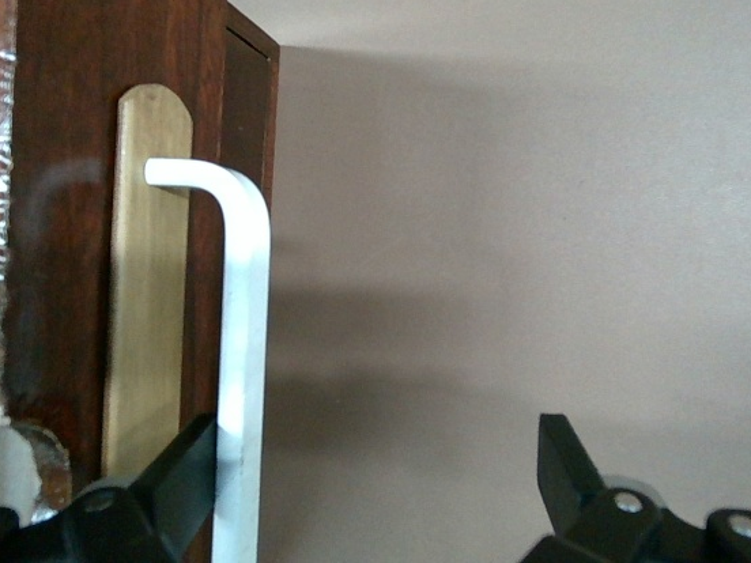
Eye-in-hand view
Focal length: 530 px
gripper-frame offset to the brass plate at (147, 320) (centimetres) = left by 6.3; up by 4.3; back by 1.7
depth of the handle at (245, 320) (centimetres) = 13.6
Image-frame vertical shift to point the gripper at the handle at (245, 320) = up
